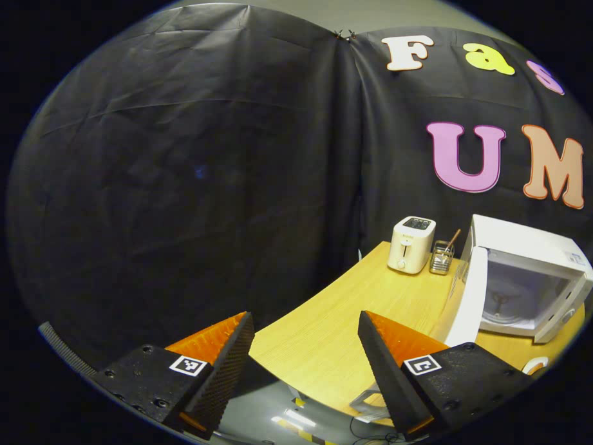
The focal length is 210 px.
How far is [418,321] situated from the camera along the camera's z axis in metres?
0.380

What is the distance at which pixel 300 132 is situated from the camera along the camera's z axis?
60.9 centimetres

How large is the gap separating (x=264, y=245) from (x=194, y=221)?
0.215m

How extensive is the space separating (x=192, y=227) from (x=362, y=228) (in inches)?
29.06

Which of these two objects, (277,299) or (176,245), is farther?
(277,299)

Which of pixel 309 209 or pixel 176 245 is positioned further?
pixel 309 209

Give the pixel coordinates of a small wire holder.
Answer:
(442, 257)

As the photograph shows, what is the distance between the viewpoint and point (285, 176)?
23.60 inches

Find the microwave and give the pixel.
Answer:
[530, 286]

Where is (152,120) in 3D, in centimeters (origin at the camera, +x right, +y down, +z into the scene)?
(-34.2, -27.2, 33.4)

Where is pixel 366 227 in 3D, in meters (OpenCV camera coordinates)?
(0.325, 0.023, 0.914)

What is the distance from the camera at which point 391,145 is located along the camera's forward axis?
0.758 metres

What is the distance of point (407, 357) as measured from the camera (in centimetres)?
6.9

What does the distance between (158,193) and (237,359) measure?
43.7 centimetres

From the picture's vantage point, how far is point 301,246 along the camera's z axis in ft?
2.178

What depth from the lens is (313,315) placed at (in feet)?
1.469

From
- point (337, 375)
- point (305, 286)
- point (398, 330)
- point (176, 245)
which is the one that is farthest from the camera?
point (305, 286)

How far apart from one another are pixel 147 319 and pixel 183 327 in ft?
0.369

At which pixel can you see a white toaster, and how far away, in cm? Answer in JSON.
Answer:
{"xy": [411, 244], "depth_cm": 55.5}

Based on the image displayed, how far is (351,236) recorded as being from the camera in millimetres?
929
